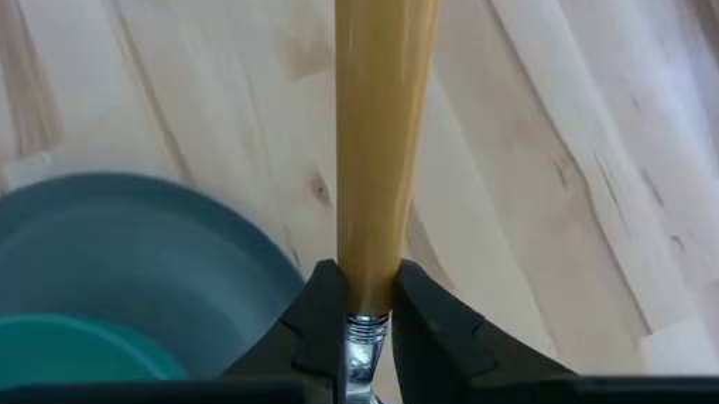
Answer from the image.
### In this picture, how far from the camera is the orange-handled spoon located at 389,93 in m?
approx. 0.087 meters

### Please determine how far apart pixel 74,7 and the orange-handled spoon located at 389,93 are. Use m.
approx. 0.278 meters

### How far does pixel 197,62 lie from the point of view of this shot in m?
approx. 0.274 meters

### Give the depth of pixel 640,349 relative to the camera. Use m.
approx. 0.278 meters

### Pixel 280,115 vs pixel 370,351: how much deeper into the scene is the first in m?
approx. 0.168 meters

